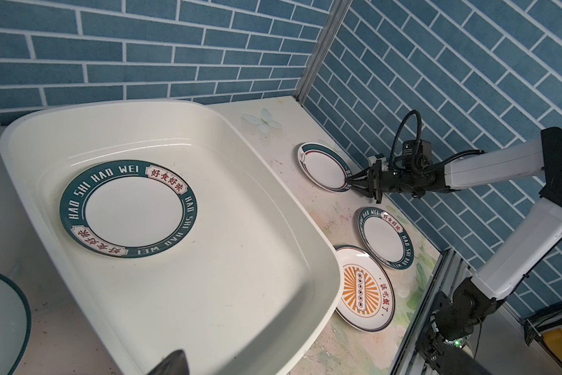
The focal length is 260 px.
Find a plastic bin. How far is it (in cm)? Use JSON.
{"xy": [314, 245], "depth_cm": 48.4}
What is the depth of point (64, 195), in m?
0.37
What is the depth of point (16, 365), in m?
0.27
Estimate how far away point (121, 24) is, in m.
0.45
